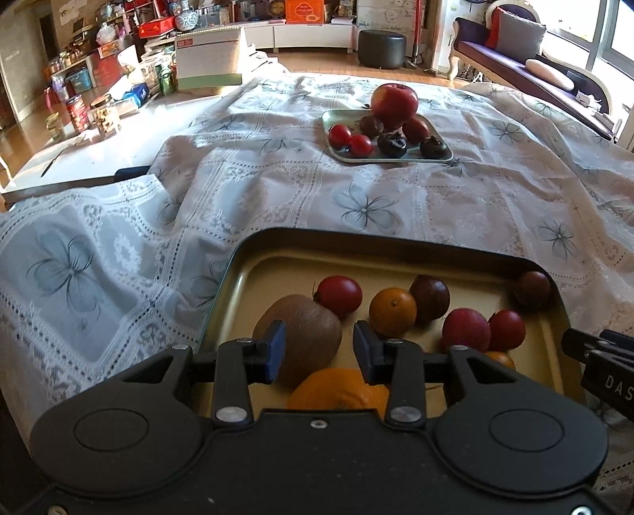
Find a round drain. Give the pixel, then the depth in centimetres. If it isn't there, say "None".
None

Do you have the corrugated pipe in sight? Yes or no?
no

Please report the distance between the lens and the kiwi. (Unit: centimetres) Use a full sentence. If it isn't there, say "None".
In camera coordinates, the kiwi has a depth of 18.4 cm.

